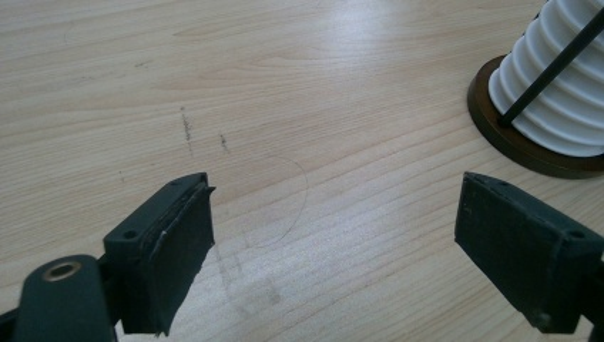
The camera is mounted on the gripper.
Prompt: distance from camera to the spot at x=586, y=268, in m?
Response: Close to 0.061 m.

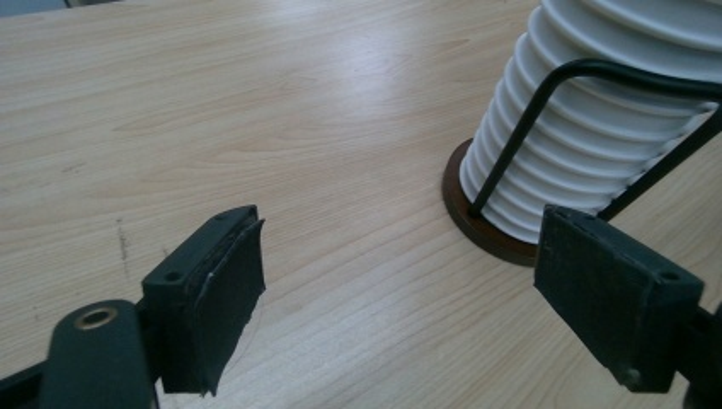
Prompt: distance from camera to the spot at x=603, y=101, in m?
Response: Close to 0.147 m.

